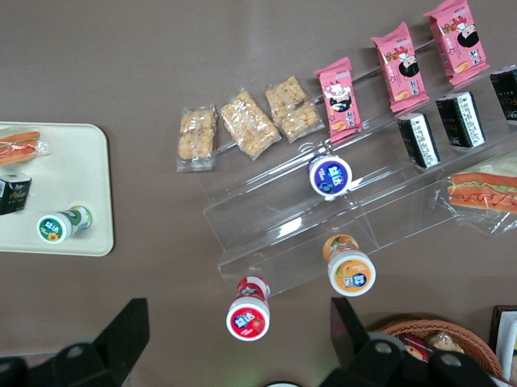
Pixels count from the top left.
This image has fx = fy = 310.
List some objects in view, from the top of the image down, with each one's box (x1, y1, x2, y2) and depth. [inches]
- pink snack package: [425, 0, 490, 85]; 18.2 in
- pink snack package: [372, 22, 429, 112]; 18.6 in
- clear plastic display stand: [197, 41, 517, 295]; 23.8 in
- pink snack package: [314, 57, 363, 144]; 19.6 in
- white tray: [0, 122, 114, 256]; 23.9 in
- wrapped sandwich: [448, 152, 517, 214]; 14.4 in
- blue-label white bottle: [308, 154, 352, 198]; 16.2 in
- green-label white bottle: [37, 206, 92, 244]; 21.2 in
- orange-label white bottle: [322, 234, 376, 297]; 14.8 in
- brown wicker basket: [379, 319, 503, 379]; 23.5 in

